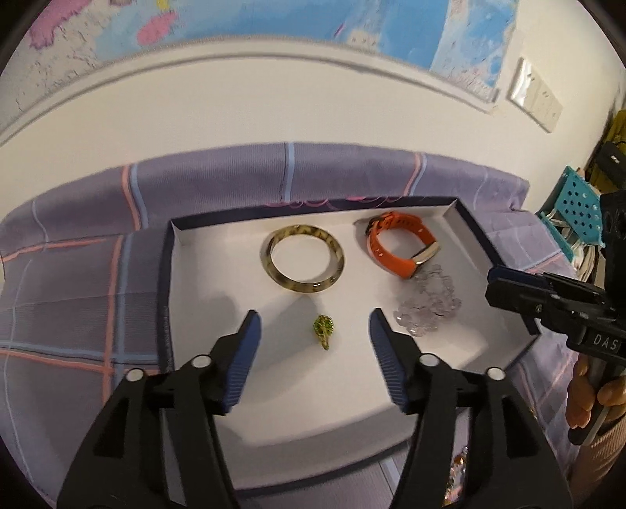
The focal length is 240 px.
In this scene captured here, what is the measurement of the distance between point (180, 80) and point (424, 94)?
26.1 centimetres

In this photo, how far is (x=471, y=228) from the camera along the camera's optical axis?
23.2 cm

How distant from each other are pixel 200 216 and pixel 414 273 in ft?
0.595

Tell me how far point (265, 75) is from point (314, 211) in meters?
0.136

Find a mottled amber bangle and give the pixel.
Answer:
(306, 259)

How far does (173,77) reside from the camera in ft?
0.465

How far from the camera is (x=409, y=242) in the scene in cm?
22.3

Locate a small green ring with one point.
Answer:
(324, 331)

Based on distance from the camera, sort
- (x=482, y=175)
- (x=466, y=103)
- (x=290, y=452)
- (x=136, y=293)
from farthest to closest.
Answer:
(x=482, y=175)
(x=466, y=103)
(x=136, y=293)
(x=290, y=452)

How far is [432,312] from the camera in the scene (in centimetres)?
18.0

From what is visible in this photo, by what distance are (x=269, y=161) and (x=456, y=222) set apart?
0.729 ft

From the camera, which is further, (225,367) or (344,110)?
(344,110)

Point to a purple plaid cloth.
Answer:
(78,243)

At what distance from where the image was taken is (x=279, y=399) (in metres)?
0.126

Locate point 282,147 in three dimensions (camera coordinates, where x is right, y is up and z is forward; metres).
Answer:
(-0.032, 0.107, 0.227)

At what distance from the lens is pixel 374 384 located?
0.460 ft

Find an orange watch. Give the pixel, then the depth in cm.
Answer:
[399, 245], 21.9 cm

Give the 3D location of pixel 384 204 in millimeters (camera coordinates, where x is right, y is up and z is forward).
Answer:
(67, 46, 219)

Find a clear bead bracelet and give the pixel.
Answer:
(427, 304)

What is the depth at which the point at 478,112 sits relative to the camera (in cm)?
24.6

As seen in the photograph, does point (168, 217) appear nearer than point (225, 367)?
No

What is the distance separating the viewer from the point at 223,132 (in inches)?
8.02
